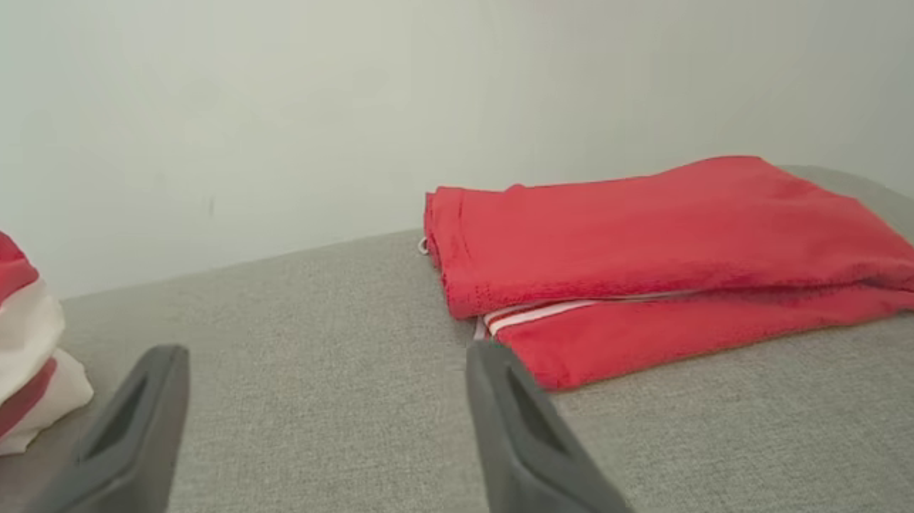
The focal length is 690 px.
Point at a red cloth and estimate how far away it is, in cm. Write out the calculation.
Position in the image: (627, 274)
Edge pixels: (445, 294), (908, 244)
Size in pixels = √((908 − 445)² + (294 − 244)²) = 466 px
True size ≈ 20.7 cm
Distance = focal length × true size ÷ size in pixels = 690 × 20.7 ÷ 466 = 30.7 cm
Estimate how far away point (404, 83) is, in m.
0.583
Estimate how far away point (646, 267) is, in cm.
29.7
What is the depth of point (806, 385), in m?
0.261
